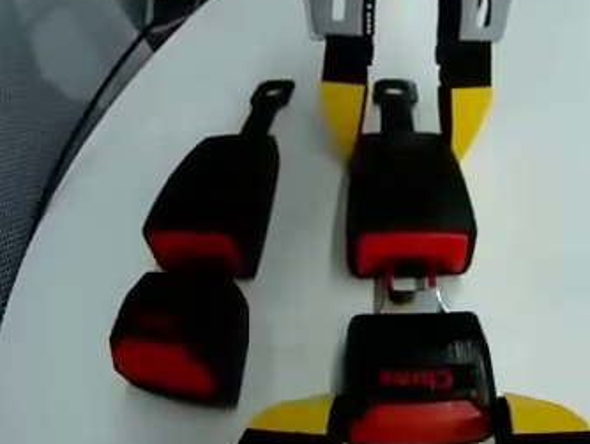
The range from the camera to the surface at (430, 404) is 9.8 centimeters.
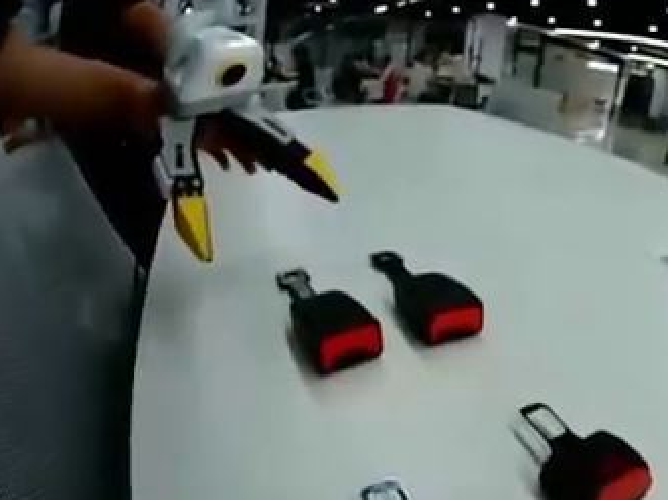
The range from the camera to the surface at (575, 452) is 17.6 centimeters.
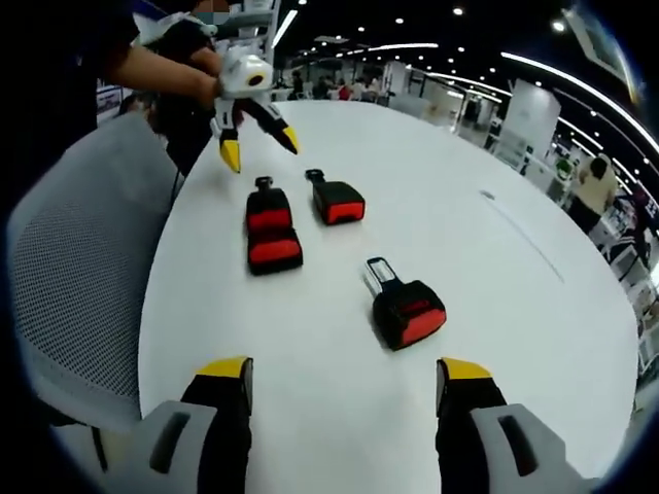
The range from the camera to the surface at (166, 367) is 12.3 centimeters.
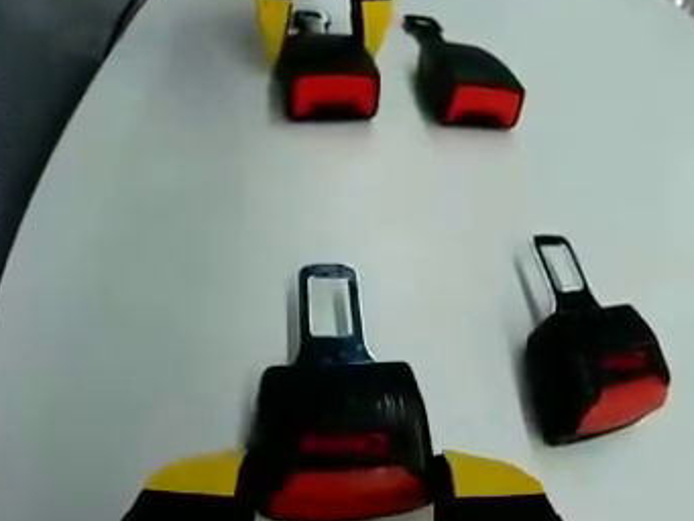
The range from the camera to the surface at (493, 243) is 19.4 centimeters.
